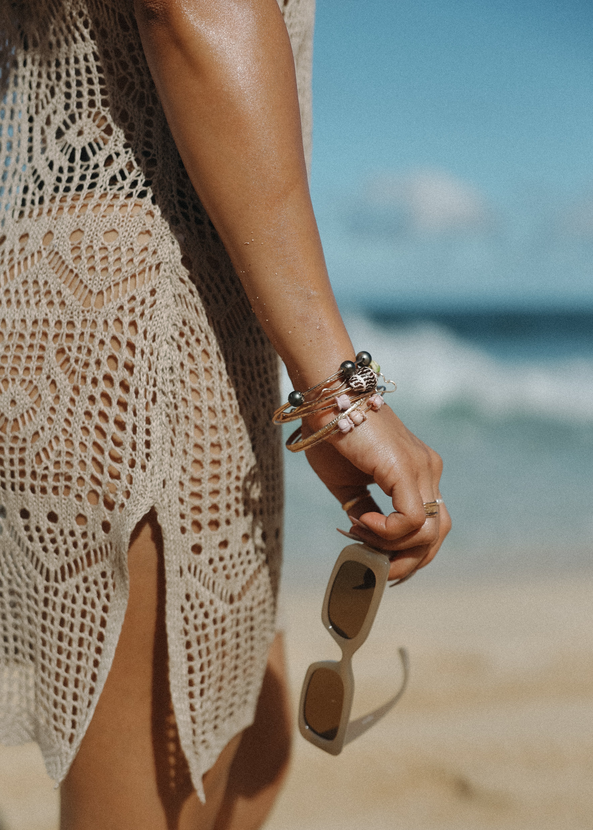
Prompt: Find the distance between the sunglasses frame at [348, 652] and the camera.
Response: 710 mm.

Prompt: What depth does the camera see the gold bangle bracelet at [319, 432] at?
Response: 661 mm.

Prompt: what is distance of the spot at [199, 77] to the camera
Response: 625 mm.

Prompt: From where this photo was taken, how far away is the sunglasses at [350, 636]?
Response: 706 mm.

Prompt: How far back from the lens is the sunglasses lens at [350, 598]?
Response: 699 mm.

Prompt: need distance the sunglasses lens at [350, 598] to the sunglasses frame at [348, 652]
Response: 39 mm.

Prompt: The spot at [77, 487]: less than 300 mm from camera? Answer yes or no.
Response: No.

